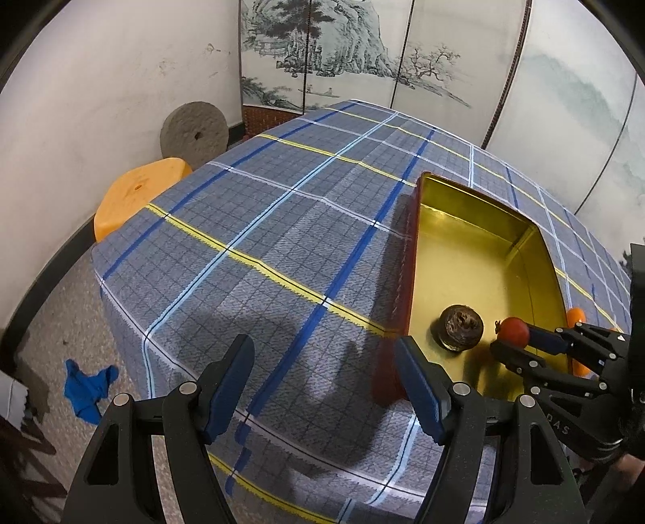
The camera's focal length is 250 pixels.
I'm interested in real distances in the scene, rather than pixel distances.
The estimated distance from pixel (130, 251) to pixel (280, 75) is 140.0 cm.
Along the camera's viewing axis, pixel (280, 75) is 107.0 cm out.
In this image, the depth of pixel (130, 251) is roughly 20.6 cm.
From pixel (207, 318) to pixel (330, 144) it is 31.8 cm.
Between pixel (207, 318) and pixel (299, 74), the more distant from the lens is pixel (299, 74).
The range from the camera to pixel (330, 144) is 35.8 cm.
